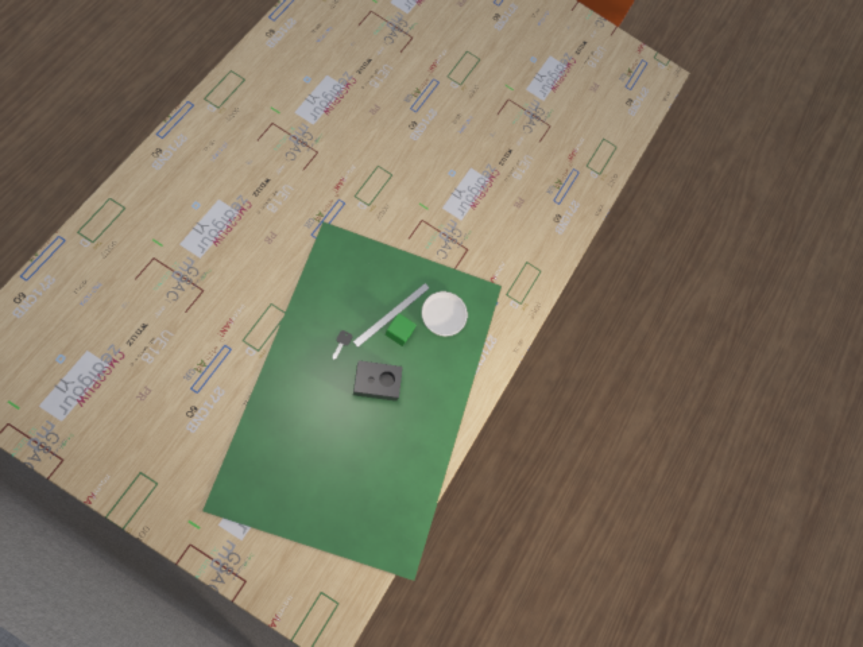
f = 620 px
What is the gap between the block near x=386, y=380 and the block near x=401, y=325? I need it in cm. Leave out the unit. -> 4.8
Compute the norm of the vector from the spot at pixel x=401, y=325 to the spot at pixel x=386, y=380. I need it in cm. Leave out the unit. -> 10.9
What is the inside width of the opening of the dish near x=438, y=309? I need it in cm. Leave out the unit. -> 8.7
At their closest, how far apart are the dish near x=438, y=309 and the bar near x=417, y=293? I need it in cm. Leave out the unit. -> 1.8
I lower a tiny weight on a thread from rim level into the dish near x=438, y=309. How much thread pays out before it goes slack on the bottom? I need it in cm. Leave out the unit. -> 1.5
